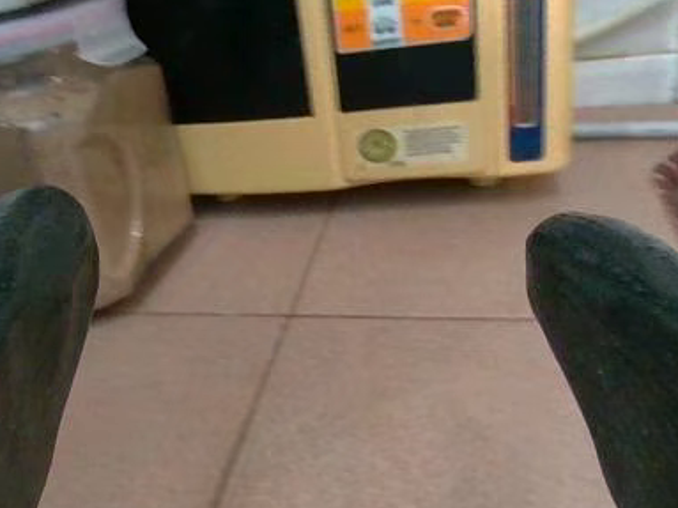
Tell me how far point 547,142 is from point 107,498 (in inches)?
10.61

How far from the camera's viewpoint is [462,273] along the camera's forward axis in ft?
1.134

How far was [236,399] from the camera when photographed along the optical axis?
0.279m

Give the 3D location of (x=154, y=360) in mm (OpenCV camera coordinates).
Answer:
(-80, 46, 306)

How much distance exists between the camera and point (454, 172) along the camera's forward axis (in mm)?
383

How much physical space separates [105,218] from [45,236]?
243mm

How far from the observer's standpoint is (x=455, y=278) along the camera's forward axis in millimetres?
342

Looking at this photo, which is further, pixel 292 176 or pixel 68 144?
pixel 292 176

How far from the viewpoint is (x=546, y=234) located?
105 mm

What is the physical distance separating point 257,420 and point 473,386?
0.081 meters

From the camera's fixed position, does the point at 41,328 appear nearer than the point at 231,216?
Yes

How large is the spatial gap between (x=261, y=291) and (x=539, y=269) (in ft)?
0.830

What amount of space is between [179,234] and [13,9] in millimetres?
141

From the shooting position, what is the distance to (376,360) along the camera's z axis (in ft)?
0.963

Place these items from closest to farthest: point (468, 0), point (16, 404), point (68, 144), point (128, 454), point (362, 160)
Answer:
1. point (16, 404)
2. point (128, 454)
3. point (68, 144)
4. point (468, 0)
5. point (362, 160)

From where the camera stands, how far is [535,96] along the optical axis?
362 millimetres

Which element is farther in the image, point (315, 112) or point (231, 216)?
point (231, 216)

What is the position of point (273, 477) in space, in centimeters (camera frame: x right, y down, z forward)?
(-2.2, 7.5, 24.2)

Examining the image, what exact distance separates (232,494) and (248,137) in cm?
20.5

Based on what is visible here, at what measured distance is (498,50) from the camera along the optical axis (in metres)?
0.351

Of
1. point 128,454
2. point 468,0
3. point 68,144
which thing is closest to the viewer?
point 128,454

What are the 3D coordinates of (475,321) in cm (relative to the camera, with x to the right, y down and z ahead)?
(5.7, 2.8, 31.1)

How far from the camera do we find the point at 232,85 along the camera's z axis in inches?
14.60
